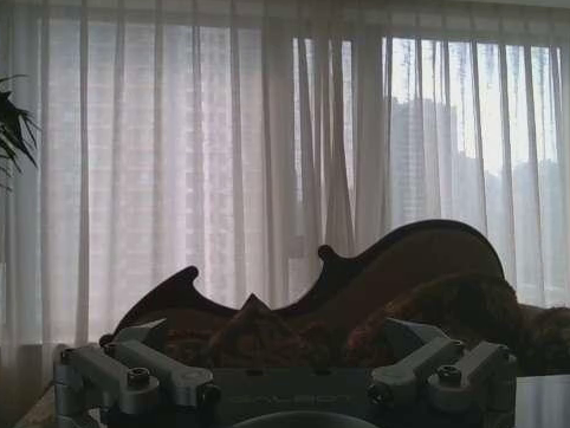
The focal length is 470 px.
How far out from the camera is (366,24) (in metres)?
2.658

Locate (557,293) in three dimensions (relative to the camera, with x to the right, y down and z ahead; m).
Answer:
(1.587, 0.467, 2.802)

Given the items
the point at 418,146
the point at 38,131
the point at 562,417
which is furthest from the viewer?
the point at 418,146

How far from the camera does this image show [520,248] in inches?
108.37

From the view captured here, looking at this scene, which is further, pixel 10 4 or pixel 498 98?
pixel 498 98

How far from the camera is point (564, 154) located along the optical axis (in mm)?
2865

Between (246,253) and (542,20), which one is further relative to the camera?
(542,20)

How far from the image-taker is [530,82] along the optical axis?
284.2cm

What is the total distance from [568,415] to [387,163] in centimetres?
216.4

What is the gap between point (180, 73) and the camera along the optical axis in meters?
2.397

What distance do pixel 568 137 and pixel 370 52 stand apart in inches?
51.52

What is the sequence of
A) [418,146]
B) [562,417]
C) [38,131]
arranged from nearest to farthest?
[562,417] → [38,131] → [418,146]

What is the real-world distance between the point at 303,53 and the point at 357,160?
2.138ft

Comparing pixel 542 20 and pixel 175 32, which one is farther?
pixel 542 20

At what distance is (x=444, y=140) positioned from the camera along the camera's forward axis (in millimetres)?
2720

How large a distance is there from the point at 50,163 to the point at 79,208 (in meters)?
0.267

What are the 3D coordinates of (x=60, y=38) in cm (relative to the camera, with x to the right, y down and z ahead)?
(-113.6, -89.1, 227.6)

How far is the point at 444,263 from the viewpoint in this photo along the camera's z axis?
1914 millimetres

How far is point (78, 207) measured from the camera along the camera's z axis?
225.0 centimetres

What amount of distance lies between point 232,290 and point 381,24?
5.598 ft

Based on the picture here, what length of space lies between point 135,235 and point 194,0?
1.277 m

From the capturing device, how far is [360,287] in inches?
74.46

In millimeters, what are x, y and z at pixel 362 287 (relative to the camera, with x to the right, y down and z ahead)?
(307, 296, 1889)
